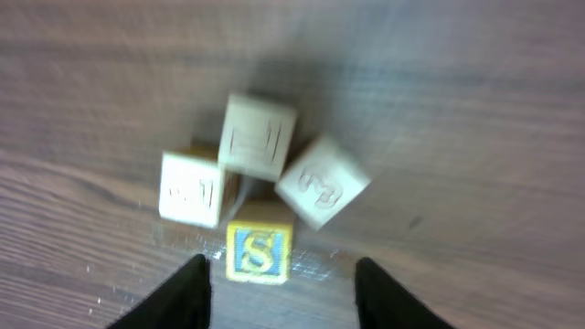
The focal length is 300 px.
Sideways distance, fingertips to the white cube at column 324, row 179?
=> right 15 mm
How far in the gripper's pointing direction does the yellow-faced cube at column 260, row 227 lie beyond the fingertips?
A. 27 mm
B. 18 mm
C. 60 mm
D. 40 mm
=> D
Robot, how far forward along the gripper's pointing direction is the white cube at column 324, row 179 from your fingertips?
A. 44 mm
B. 69 mm
C. 108 mm
=> A
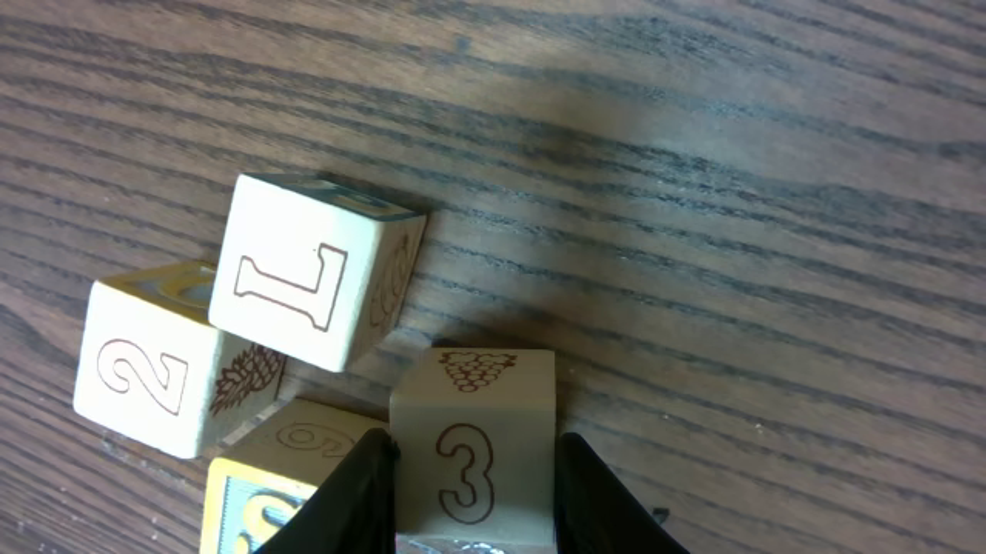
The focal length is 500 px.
Sideways distance, fingertips to the yellow-faced cube at column 275, row 467?
A. left 43 mm
B. right 43 mm
=> A
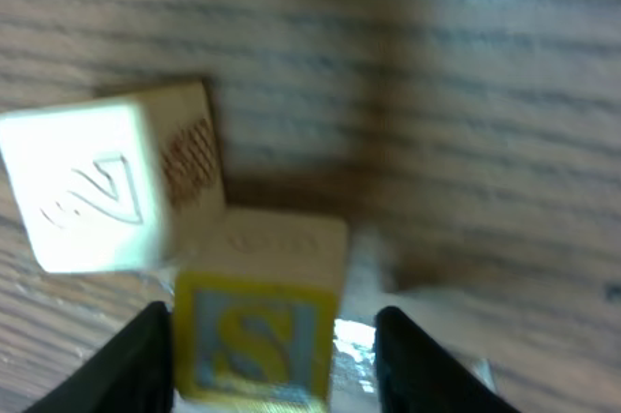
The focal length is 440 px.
Sideways distance, fingertips to the small cube at column 112, row 158?
A. right 30 mm
B. left 30 mm
=> B
